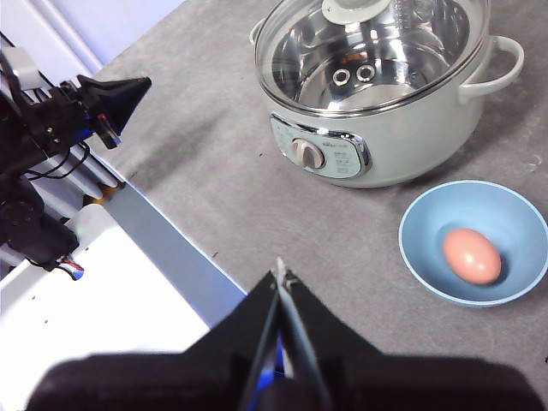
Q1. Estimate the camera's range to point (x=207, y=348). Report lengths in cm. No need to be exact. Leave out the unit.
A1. 8

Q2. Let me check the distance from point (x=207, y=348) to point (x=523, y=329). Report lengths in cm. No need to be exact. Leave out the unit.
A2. 35

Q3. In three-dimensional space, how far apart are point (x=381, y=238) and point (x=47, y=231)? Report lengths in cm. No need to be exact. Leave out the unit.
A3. 43

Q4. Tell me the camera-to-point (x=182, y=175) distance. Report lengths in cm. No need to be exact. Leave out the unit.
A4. 57

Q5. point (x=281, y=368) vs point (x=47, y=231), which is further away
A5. point (x=47, y=231)

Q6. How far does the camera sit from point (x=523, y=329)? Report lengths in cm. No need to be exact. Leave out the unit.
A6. 34

